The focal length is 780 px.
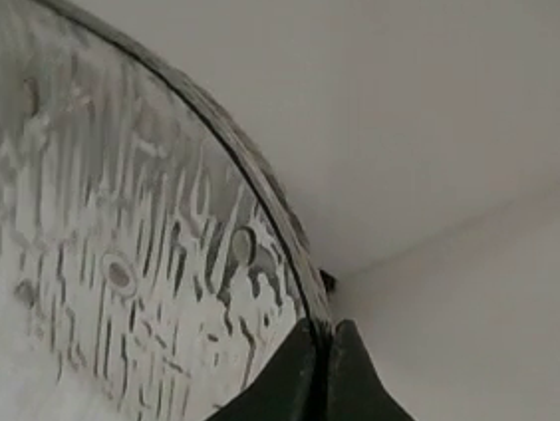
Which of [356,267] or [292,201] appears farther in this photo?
[356,267]

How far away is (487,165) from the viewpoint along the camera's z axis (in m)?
0.582

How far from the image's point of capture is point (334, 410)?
0.313 ft

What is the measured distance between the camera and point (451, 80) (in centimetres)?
51.9

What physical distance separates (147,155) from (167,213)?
1.4 cm

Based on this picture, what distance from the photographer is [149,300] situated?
196mm

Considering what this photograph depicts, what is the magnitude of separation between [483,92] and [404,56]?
0.063 metres

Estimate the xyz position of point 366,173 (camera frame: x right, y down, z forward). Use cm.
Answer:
(6.8, -2.8, 60.0)

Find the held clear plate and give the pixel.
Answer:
[80,221]

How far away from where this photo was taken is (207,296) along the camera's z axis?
7.21 inches

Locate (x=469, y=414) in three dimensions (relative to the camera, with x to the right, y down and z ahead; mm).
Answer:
(141, 151, 561)

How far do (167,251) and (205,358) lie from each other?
0.089ft

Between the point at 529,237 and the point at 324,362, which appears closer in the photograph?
the point at 324,362

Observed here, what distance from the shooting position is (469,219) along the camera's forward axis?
63.5cm

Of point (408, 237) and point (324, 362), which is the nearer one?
point (324, 362)

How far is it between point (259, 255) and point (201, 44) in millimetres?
367

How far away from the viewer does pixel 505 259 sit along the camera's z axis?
60.3 cm

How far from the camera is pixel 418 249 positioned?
674 millimetres
